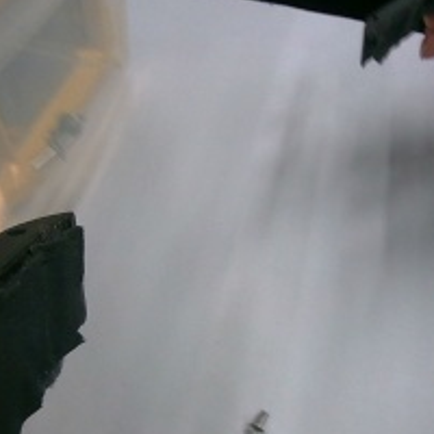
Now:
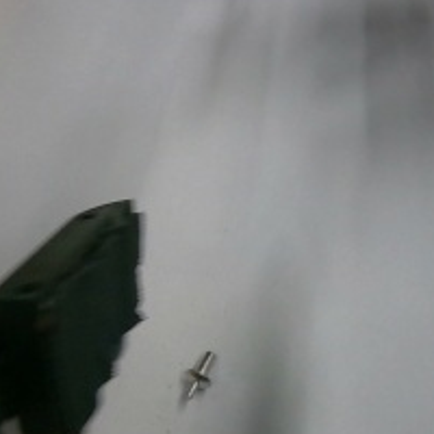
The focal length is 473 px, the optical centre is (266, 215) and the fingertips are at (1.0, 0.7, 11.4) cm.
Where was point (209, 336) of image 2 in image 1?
[263, 399]
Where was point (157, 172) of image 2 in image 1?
[229, 277]
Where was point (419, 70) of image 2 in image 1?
[429, 198]
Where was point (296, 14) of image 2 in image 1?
[336, 148]
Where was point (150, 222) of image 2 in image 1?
[224, 315]
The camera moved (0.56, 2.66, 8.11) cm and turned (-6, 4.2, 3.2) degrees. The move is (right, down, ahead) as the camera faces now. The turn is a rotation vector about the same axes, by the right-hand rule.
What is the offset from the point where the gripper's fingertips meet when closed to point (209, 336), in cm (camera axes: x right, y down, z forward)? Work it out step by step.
Match in image 1: (263, 399)
Lens distortion: small
With the camera's turn undone = (263, 399) rotated by (6, -4.2, -3.2) degrees = (238, 345)
Parallax in x = 238 - 209 = 29 px
Pixels from centre = 238 - 266 = -28 px
Depth = (focal length · move right - pixels from centre · move ahead) / parallax = (473 · 0.56 - (-28) · 8.11) / 29 = (264.88 - (-227.08)) / 29 = 491.96 / 29 = 17.0 cm
Right of the camera = (x - centre x) · depth / focal length = (209 - 266) · 17.0 / 473 = -2.0 cm
Down from the camera = (y - centre y) · depth / focal length = (336 - 215) · 17.0 / 473 = 4.3 cm
Offset = (right, down, depth) - fingertips = (-2.0, 4.3, 17.0) - (1.0, 0.7, 11.4) = (-3.0, 3.6, 5.6) cm
Between the fingers? no
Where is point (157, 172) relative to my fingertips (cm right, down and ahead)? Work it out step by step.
Match in image 1: (229, 277)
Lens distortion: small
With the camera's turn undone = (229, 277) rotated by (6, -4.2, -3.2) degrees = (196, 230)
Parallax in y = 230 - 172 = 58 px
Pixels from centre = 230 - 215 = 15 px
Depth = (focal length · move down - pixels from centre · move ahead) / parallax = (473 · 2.66 - 15 · 8.11) / 58 = (1258.18 - 121.65) / 58 = 1136.53 / 58 = 19.6 cm
Right of the camera = (x - centre x) · depth / focal length = (157 - 266) · 19.6 / 473 = -4.5 cm
Down from the camera = (y - centre y) · depth / focal length = (172 - 215) · 19.6 / 473 = -1.8 cm
Offset = (right, down, depth) - fingertips = (-4.5, -1.8, 19.6) - (1.0, 0.7, 11.4) = (-5.5, -2.5, 8.2) cm
Between the fingers? no
